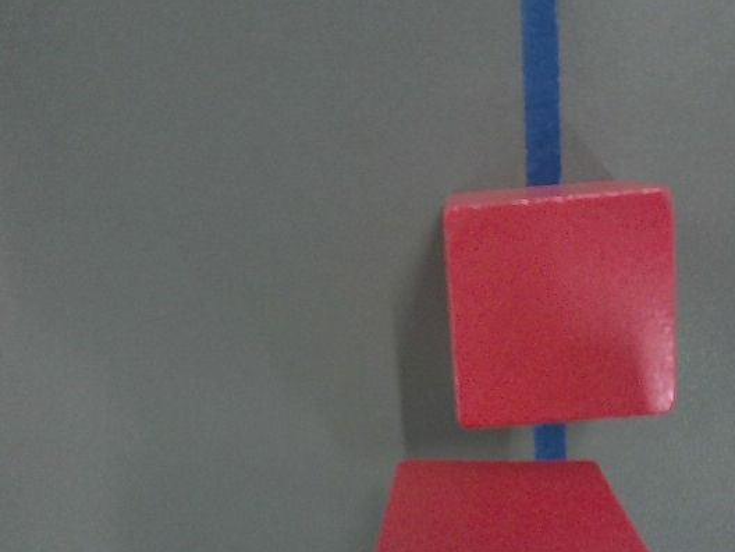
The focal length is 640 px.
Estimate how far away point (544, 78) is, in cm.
17.7
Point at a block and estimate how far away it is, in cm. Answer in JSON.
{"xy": [561, 269], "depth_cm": 13.7}
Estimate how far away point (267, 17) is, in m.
0.18
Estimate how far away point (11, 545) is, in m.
0.21
